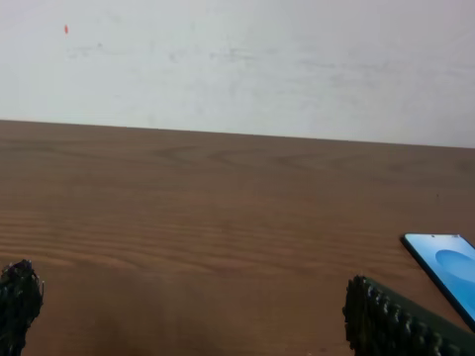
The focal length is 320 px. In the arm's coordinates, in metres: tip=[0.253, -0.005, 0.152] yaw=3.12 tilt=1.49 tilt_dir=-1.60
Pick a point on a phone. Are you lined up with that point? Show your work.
Phone: at (470, 281)
Spot straight below the gripper: below the image
Offset right in the image ≈ 0.294 m
Offset up in the image ≈ 0.158 m
Image right, in the arm's axes = (cos(yaw), sin(yaw)) = (cos(3.12), sin(3.12)) = (-1.000, 0.022)
Image up, in the arm's axes = (-sin(yaw), cos(yaw)) = (-0.022, -1.000)
Move = offset right × image right + offset up × image up = 0.294 × (-1.000, 0.022) + 0.158 × (-0.022, -1.000) = (-0.297, -0.152) m
Goal = tip + move = (0.253, -0.005) + (-0.297, -0.152) = (-0.044, -0.157) m
Length of the move = √((-0.297)² + (-0.152)²) = 0.334 m
Lined up (within 0.02 m)? 0.334 ≥ 0.02, so no
